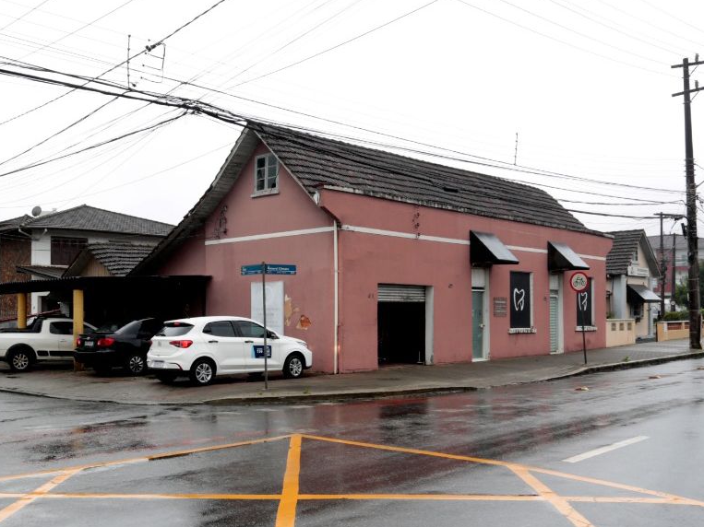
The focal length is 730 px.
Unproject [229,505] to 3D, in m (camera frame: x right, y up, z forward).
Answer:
(-1.07, -2.11, 6.17)

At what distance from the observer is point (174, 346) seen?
666 inches

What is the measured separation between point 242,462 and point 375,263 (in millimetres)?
12884

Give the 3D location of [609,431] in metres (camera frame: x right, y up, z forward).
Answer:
(3.57, -2.39, 10.75)

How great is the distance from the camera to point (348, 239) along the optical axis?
19847 mm

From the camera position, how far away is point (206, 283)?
2291 cm

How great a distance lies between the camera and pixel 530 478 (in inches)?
295

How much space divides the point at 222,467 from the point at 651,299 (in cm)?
4051

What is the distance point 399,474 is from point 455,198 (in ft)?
60.2

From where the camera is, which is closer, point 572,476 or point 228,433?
point 572,476

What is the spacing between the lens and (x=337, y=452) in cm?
884

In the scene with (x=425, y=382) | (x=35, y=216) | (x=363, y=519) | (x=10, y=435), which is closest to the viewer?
(x=363, y=519)

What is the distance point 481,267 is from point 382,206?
555 centimetres

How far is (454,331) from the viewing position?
2361 cm

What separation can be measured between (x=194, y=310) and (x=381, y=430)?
45.3ft

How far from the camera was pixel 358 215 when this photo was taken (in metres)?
20.3

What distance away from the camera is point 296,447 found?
364 inches

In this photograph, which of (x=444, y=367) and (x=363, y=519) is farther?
(x=444, y=367)

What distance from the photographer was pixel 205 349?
1709cm

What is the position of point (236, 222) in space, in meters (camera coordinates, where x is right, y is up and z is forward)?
(-3.54, 1.24, 22.09)

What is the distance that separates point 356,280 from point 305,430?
9.60 m

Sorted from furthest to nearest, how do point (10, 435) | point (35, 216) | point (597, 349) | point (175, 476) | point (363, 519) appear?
point (35, 216), point (597, 349), point (10, 435), point (175, 476), point (363, 519)

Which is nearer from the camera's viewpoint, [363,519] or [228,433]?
[363,519]
